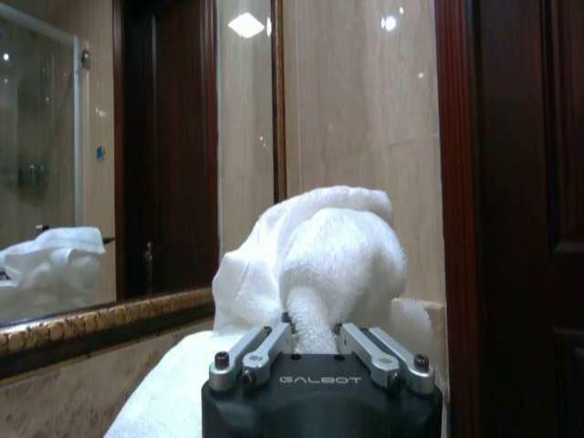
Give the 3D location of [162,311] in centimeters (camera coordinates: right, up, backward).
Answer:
(-22.6, -11.4, -50.7)

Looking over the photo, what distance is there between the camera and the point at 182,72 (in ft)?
4.566

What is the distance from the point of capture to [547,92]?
64.0 centimetres

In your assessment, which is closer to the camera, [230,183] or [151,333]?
[151,333]

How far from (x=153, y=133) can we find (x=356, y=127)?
1150mm

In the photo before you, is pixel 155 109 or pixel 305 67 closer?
pixel 305 67

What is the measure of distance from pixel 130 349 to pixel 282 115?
53.0cm

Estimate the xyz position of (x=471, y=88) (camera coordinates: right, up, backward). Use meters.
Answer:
(0.375, 0.213, -0.633)

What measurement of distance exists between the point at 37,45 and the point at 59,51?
0.098 metres

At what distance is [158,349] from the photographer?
0.509 metres

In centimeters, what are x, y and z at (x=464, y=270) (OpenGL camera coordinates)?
(35.5, -7.6, -62.2)

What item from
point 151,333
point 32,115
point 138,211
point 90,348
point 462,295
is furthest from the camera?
point 32,115

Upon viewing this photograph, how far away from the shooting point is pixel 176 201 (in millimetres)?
1388

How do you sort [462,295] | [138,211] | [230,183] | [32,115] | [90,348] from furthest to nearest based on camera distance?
[32,115] → [138,211] → [230,183] → [462,295] → [90,348]

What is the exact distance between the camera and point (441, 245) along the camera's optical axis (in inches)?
26.38

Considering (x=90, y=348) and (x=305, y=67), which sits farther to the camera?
(x=305, y=67)

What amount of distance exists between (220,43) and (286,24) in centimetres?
33.3

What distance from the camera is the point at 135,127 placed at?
152.3cm

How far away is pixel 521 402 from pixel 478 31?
25.42 inches

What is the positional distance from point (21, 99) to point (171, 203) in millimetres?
1155

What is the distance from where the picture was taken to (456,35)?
2.098ft

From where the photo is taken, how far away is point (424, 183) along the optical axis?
27.42 inches

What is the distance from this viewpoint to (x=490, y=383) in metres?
0.640
